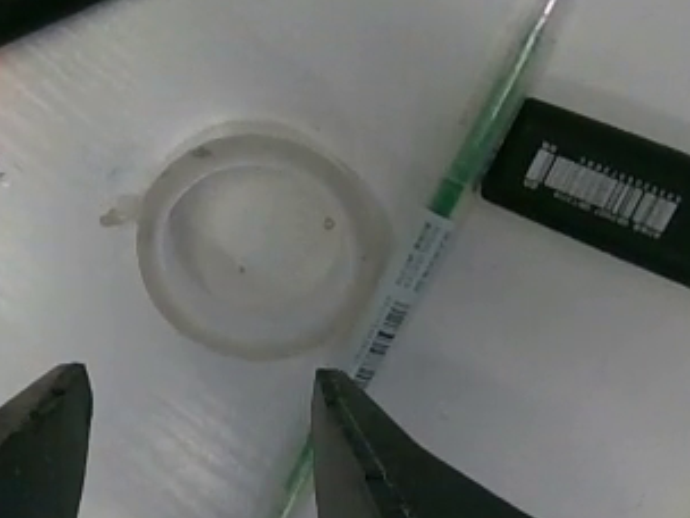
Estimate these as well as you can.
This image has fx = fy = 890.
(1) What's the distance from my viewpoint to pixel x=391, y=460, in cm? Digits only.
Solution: 10.2
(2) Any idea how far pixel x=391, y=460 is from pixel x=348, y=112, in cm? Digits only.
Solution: 11.1
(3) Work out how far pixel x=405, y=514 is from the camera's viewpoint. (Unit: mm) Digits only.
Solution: 86
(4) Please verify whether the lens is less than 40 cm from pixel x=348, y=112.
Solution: yes
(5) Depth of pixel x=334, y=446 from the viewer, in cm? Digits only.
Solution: 11.6
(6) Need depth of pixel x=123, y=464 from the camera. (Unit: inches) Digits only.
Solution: 8.6
